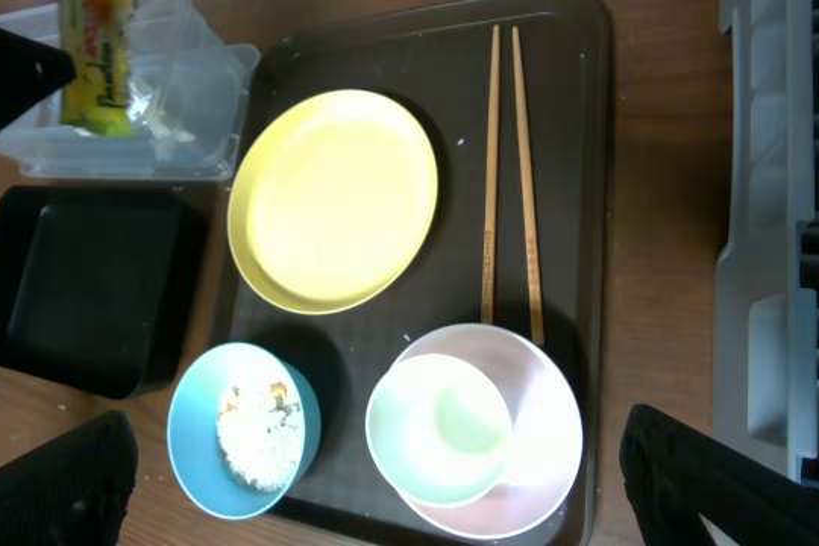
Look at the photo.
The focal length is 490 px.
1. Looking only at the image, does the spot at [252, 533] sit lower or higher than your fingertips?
In the image, the spot at [252, 533] appears lower than the fingertips.
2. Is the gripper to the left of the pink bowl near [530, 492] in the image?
Yes
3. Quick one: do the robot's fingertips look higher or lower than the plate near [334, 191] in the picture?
The robot's fingertips are lower in the picture.
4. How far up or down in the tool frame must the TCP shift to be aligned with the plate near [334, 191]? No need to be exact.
The gripper's vertical error to the plate near [334, 191], expressed in its own frame, is 4 cm down.
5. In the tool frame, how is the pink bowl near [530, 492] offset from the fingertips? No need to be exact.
In the tool frame, the offset from the fingertips to the pink bowl near [530, 492] is 9 cm to the right, 17 cm down and 14 cm forward.
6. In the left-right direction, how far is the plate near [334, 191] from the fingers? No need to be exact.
About 3 cm to the left, I think.
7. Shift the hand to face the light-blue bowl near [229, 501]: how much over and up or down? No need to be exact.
The move is 10 cm to the left and 23 cm down.
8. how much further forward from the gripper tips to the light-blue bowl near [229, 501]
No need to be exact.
18 cm in the pointing direction.
